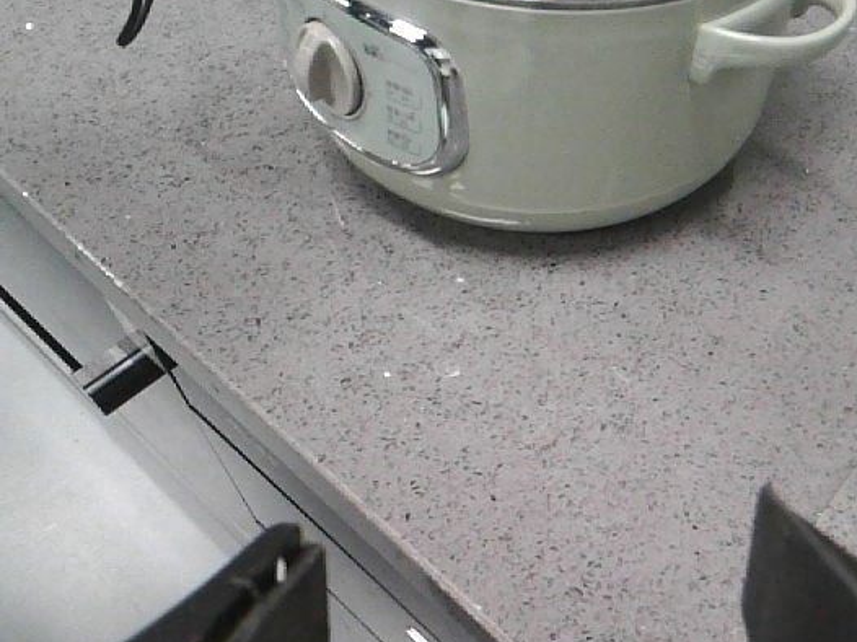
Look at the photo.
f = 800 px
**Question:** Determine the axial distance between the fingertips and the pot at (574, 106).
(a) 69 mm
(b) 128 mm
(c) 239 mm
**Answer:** (c)

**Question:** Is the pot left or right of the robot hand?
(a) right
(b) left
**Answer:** (a)

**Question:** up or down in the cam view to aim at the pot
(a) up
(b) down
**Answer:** (a)

